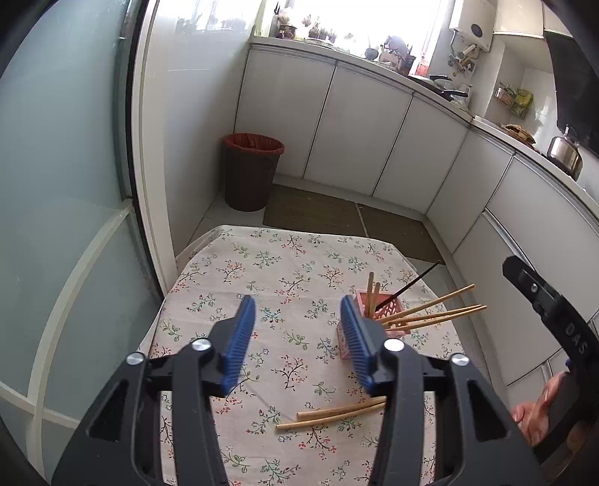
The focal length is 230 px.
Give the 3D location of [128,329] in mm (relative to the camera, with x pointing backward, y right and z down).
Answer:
(-249, -246, 122)

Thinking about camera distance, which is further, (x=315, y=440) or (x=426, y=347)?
(x=426, y=347)

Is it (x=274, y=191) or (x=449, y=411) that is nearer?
(x=449, y=411)

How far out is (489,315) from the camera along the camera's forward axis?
2.302 ft

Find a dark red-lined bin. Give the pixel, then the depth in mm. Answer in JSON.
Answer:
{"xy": [252, 170], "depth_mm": 876}

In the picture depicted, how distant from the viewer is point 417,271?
100.3cm

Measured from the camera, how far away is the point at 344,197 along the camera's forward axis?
50.84 inches

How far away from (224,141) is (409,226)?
1.119 meters

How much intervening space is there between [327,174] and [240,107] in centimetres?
57.3

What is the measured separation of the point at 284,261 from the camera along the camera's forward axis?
473 mm

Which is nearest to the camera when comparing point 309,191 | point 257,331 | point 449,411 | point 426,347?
point 449,411

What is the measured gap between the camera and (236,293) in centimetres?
39.4

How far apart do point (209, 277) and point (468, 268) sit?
1097 millimetres

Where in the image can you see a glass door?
[56,187]

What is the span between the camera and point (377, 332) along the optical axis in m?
0.089

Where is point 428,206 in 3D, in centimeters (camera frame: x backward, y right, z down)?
(-128.5, 81.0, -24.2)

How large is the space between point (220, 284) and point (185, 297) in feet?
0.231

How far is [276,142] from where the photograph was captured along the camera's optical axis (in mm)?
974

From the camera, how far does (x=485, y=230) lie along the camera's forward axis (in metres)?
0.806
